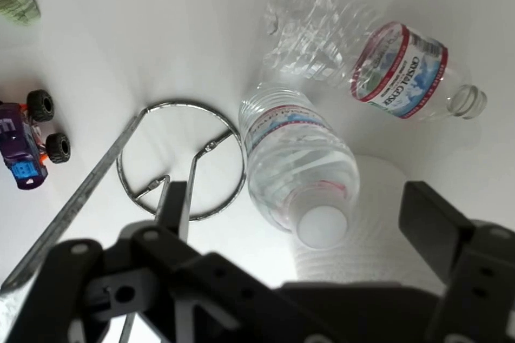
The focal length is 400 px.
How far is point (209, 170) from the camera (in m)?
0.41
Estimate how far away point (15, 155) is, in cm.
35.0
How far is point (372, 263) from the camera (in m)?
0.24
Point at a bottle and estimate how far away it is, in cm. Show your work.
Position in the image: (334, 44)
Edge pixels: (265, 13), (486, 99)
Apparent span = sqrt((486 - 265)^2 + (99 - 13)^2) = 237 px
Real span: about 19.4 cm
Depth = focal length * real span / apparent span = 400 * 19.4 / 237 = 32.7 cm
